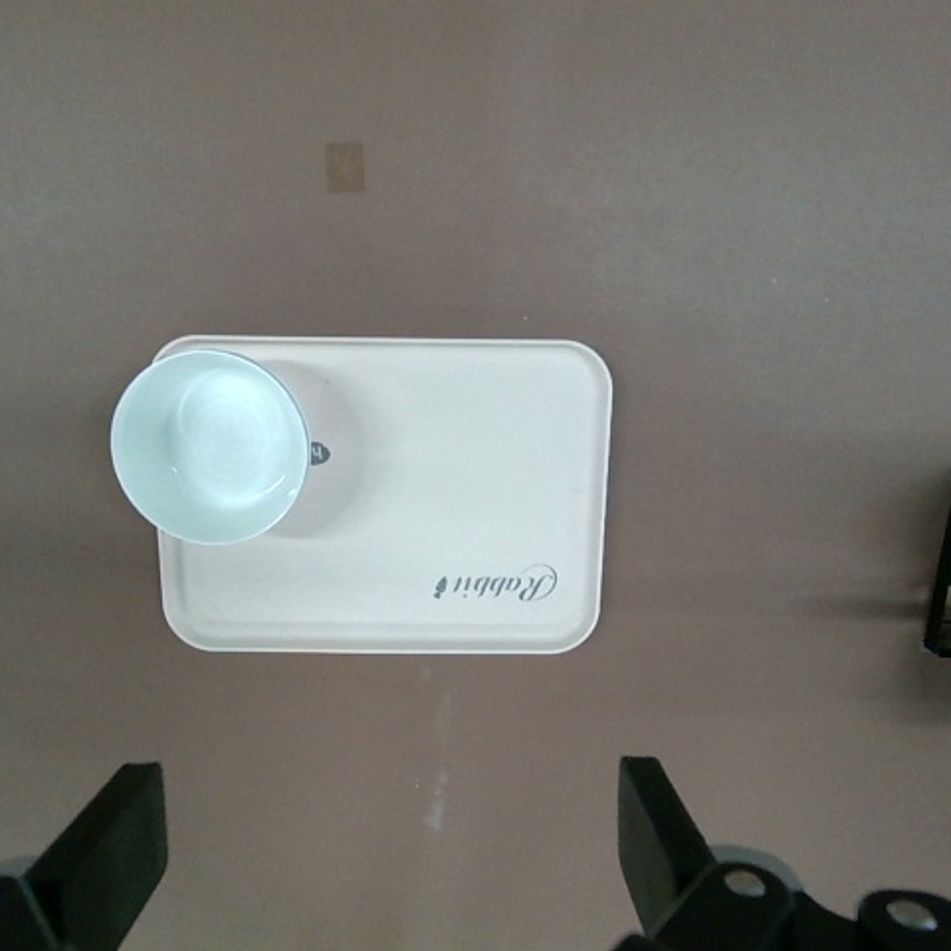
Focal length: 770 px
Prompt: Determine the axial distance between the fingertips and the light blue cup at <211, 436>. (Unit: cm)
Response: Projected onto the approach axis, the distance from the fingertips to the light blue cup at <211, 436> comes to 35.0cm.

Prompt: To aim straight at the light blue cup at <211, 436>, how far up or down in the end effector's frame should the gripper travel, in cm?
Response: The vertical component of the light blue cup at <211, 436>'s offset from the gripper axis, in the wrist image, is 6.3cm up.

